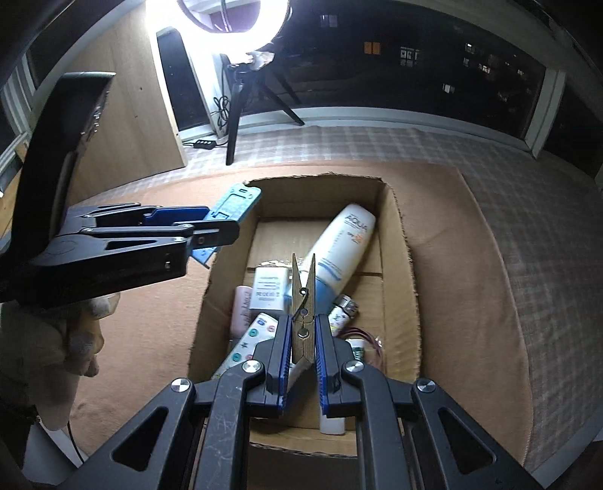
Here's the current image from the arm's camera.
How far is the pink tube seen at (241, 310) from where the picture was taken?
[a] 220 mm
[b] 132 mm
a
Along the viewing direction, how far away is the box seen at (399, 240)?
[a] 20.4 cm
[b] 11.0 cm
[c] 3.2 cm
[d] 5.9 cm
a
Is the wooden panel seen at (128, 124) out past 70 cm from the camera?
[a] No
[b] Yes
a
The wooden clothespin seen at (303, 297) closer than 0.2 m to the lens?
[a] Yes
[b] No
a
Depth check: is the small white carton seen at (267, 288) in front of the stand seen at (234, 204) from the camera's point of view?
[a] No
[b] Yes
a
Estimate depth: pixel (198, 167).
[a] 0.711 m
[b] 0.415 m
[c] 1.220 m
b
